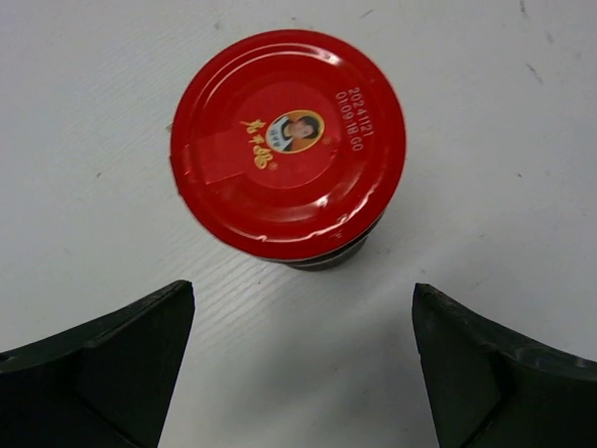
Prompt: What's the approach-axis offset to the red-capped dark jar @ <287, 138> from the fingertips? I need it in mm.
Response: 9 mm

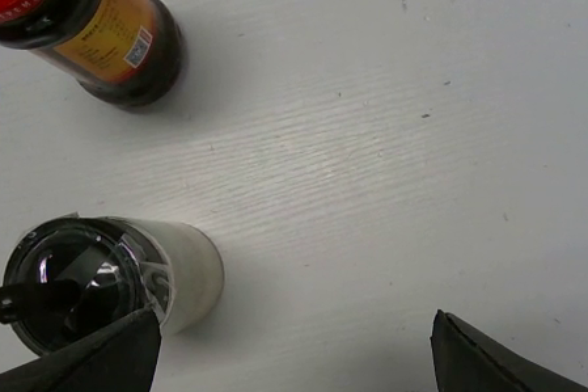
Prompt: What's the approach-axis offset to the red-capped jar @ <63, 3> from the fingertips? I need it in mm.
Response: 119 mm

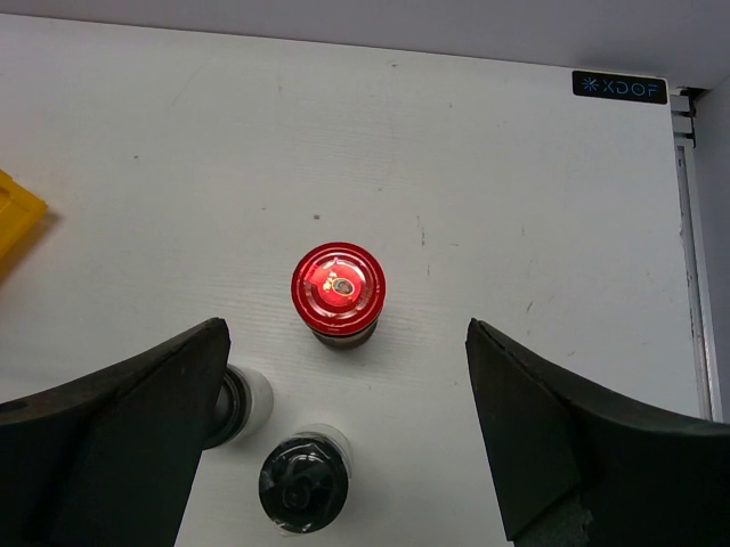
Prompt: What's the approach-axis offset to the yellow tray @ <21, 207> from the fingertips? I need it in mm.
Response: 235 mm

